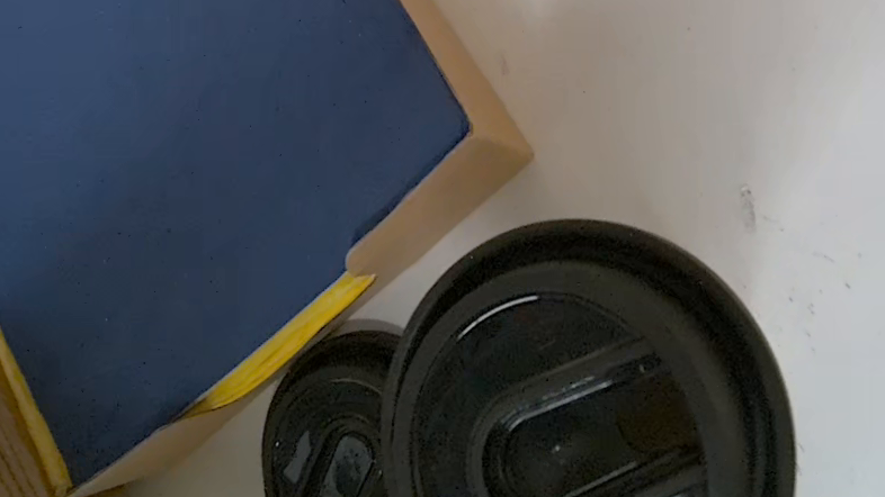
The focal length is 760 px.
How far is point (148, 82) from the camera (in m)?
0.28
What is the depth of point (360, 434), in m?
0.28
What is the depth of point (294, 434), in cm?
28.5
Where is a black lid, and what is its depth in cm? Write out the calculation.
Pixel: (584, 395)
Edges: (385, 435), (793, 465)
Apparent size = sqrt((793 - 385)^2 + (465 - 435)^2) = 409 px
Actual size: about 8.1 cm
Depth = focal length * actual size / apparent size = 760 * 8.1 / 409 = 15.1 cm
